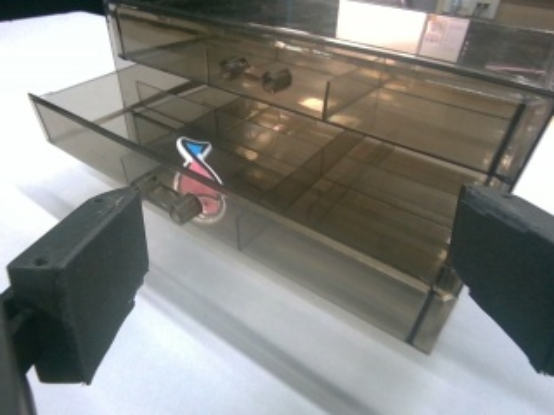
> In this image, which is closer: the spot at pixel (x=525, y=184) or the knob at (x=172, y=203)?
knob at (x=172, y=203)
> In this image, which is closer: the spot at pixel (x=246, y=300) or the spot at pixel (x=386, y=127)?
spot at pixel (x=386, y=127)
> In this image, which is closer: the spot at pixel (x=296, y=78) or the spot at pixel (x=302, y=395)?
spot at pixel (x=302, y=395)
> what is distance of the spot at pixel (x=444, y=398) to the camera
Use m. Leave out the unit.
0.148
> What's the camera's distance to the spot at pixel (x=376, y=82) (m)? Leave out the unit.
0.149
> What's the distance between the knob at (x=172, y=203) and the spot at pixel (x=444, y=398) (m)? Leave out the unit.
0.133
